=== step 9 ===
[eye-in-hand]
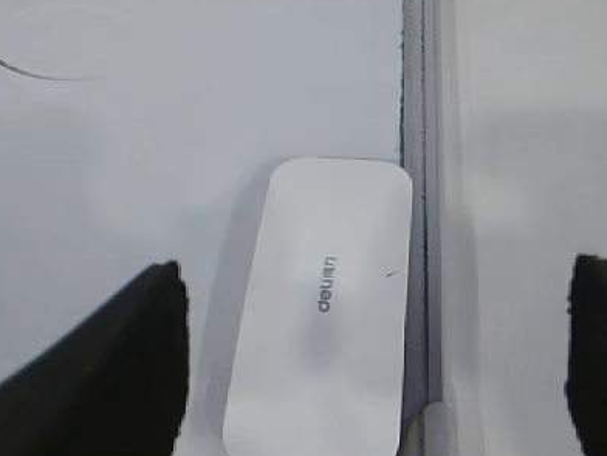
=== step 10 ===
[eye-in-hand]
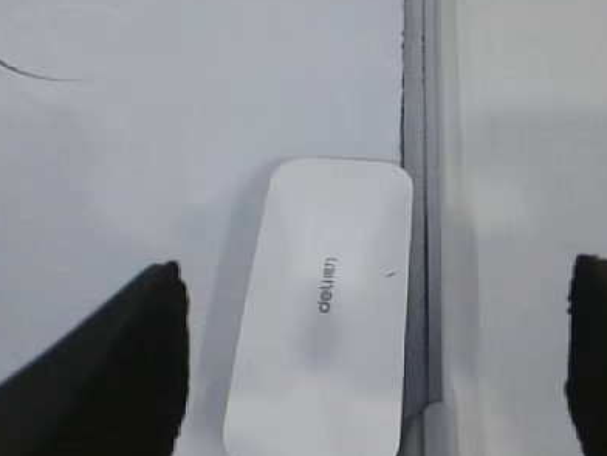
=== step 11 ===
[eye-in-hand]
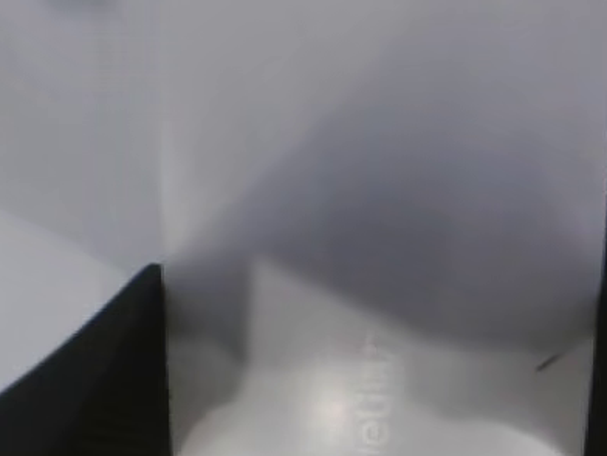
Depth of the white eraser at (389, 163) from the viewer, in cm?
10.3
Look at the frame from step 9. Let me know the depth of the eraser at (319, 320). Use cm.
28.3
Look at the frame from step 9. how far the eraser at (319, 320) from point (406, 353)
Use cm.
4.2
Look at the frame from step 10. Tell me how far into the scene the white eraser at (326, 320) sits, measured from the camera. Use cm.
28.3
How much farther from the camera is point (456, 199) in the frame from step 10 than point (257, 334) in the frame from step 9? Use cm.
6.1
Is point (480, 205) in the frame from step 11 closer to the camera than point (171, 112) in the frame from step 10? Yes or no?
Yes
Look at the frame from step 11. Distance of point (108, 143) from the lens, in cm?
14.0
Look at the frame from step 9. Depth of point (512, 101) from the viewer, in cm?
36.9
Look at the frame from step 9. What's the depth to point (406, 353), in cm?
30.2
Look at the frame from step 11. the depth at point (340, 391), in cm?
11.2
